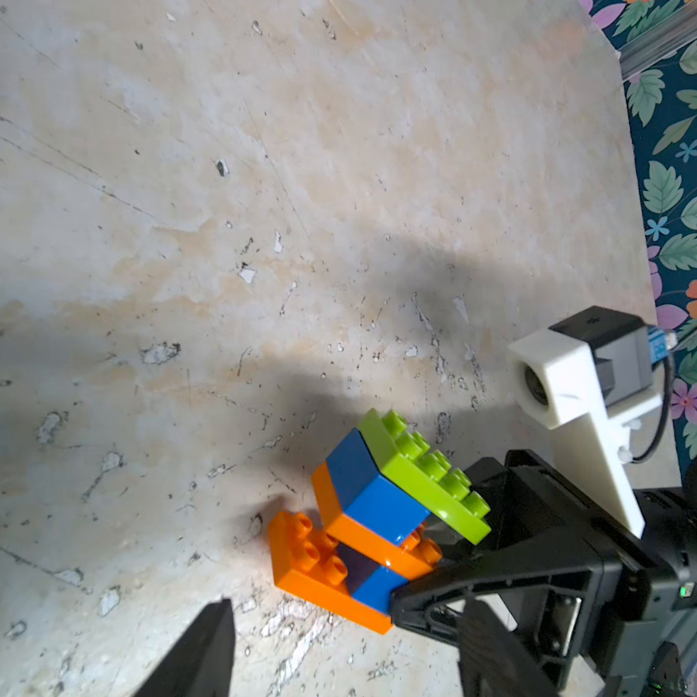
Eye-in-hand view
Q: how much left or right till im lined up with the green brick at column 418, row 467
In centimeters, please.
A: 2.3 cm to the right
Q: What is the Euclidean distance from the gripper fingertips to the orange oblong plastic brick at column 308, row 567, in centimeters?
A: 6.9 cm
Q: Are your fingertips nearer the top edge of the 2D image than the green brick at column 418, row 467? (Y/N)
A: N
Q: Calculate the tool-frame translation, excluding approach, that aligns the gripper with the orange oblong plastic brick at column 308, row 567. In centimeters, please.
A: 1.7 cm to the left, 4.3 cm down
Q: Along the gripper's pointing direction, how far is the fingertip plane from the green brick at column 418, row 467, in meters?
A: 0.057 m
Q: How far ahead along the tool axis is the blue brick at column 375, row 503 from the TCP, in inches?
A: 2.2 in
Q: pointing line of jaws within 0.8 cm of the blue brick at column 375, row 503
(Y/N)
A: N
